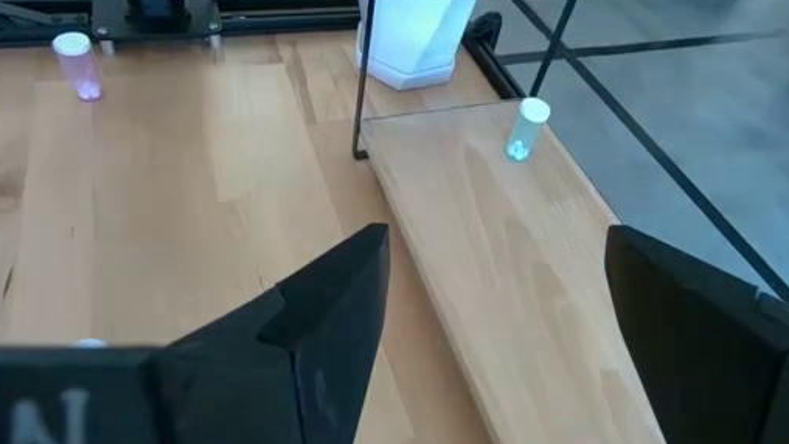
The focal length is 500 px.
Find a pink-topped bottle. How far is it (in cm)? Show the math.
Pixel: (79, 62)
Edge pixels: (67, 33), (95, 100)
Size in pixels = √((95 − 67)² + (100 − 33)²) = 73 px
Physical size ≈ 6.6 cm
Depth = focal length × physical size ÷ size in pixels = 500 × 6.6 ÷ 73 = 45.2 cm
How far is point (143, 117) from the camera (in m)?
0.487
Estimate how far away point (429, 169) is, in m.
0.460
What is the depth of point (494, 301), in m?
0.379
